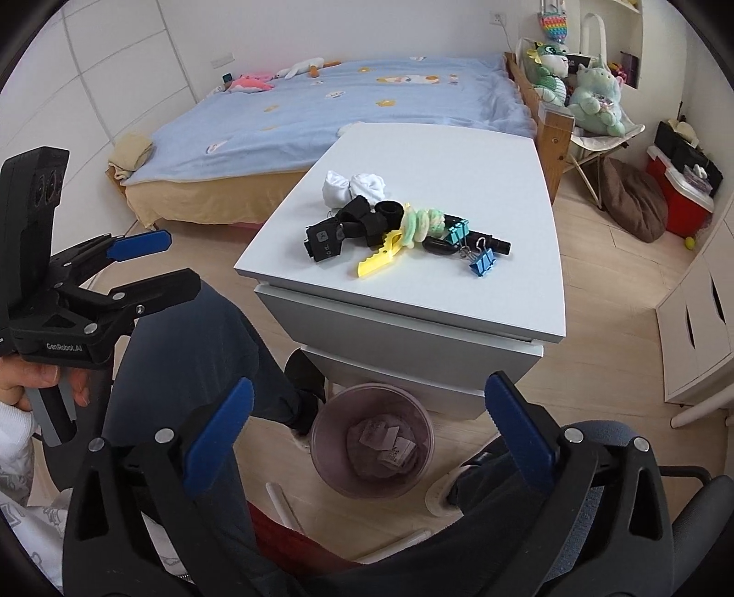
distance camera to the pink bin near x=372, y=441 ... 0.569m.
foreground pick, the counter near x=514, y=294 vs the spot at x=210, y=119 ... The counter near x=514, y=294.
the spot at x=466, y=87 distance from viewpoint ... 0.800m.
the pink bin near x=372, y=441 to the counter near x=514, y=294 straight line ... 0.485m.
